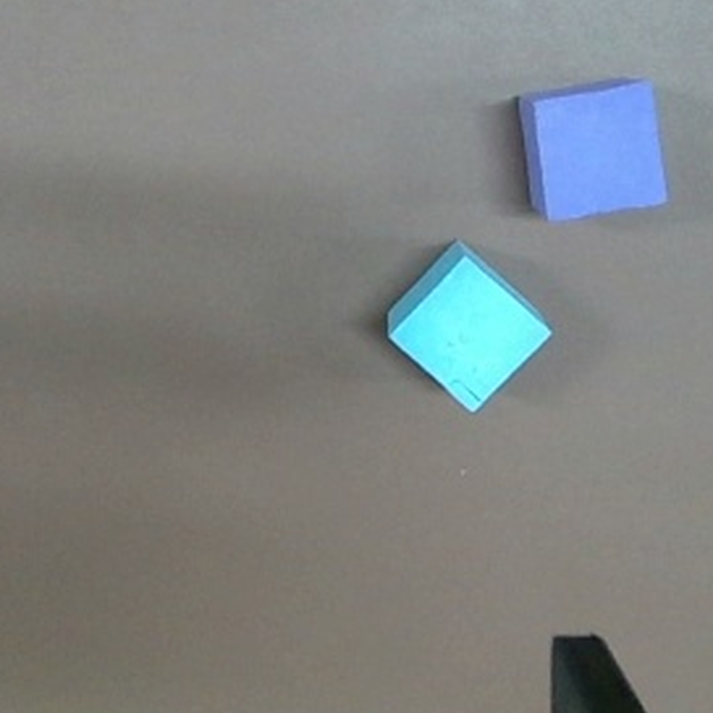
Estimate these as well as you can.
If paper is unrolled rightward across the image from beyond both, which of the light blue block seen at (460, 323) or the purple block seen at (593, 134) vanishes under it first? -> The light blue block.
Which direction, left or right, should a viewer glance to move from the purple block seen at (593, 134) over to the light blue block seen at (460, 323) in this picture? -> Left.
